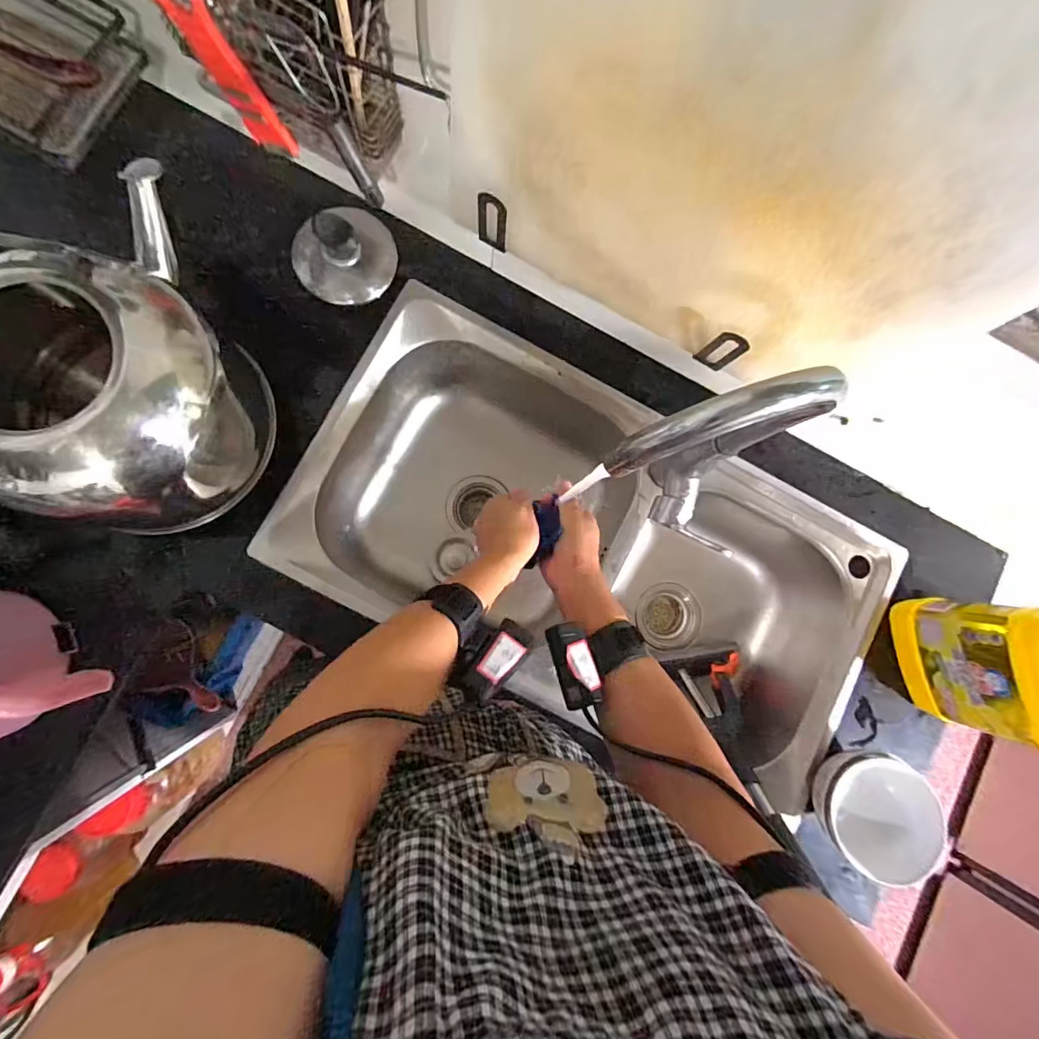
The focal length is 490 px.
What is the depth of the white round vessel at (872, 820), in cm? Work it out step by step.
Endpoints: (817, 816), (945, 816)
Actual size ≈ 14.5 cm
Apparent size = 945 - 817 = 128 px
Depth = focal length × actual size / apparent size = 490 × 14.5 / 128 = 55.5 cm
